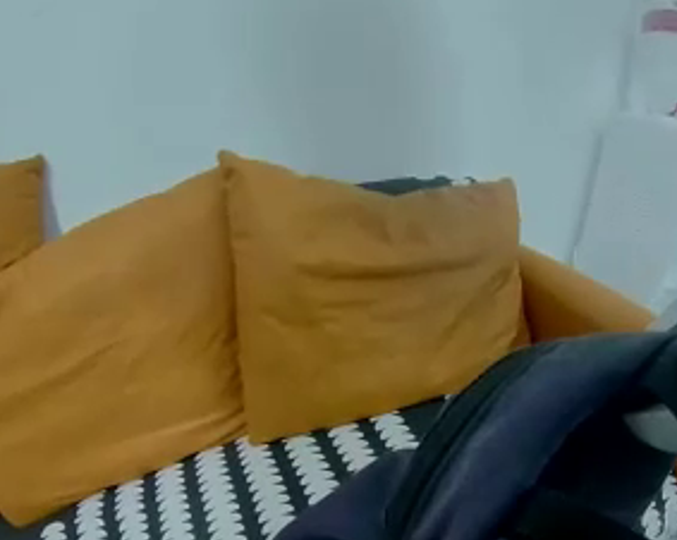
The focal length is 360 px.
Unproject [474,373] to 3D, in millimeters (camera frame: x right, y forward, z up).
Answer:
(211, 515, -155)

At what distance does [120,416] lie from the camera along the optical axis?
0.415m

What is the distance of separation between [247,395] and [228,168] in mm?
288

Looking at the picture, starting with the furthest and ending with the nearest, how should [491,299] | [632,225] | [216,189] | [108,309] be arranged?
[632,225] > [491,299] > [216,189] > [108,309]

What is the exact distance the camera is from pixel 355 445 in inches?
17.37

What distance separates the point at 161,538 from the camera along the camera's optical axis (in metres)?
0.341

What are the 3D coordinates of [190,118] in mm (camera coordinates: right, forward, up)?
(-225, 561, 237)

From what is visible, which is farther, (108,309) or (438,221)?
(438,221)

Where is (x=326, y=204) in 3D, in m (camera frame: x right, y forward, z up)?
(-0.015, 0.469, 0.082)

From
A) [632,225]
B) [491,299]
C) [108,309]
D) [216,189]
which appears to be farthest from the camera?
[632,225]

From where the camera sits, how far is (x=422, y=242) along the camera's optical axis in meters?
0.509

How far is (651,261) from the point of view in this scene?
0.723 meters

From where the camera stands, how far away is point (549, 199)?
2.772 feet

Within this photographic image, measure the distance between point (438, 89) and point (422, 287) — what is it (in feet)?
1.369

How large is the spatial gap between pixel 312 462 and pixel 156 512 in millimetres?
217

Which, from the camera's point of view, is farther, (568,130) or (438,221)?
(568,130)

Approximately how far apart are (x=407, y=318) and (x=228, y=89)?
0.444 meters

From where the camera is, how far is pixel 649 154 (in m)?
0.702

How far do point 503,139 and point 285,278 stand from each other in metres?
0.598

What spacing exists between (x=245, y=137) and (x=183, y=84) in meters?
0.123

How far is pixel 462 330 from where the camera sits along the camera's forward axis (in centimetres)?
51.5

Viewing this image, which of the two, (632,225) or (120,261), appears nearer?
(120,261)

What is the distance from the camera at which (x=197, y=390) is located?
0.450m
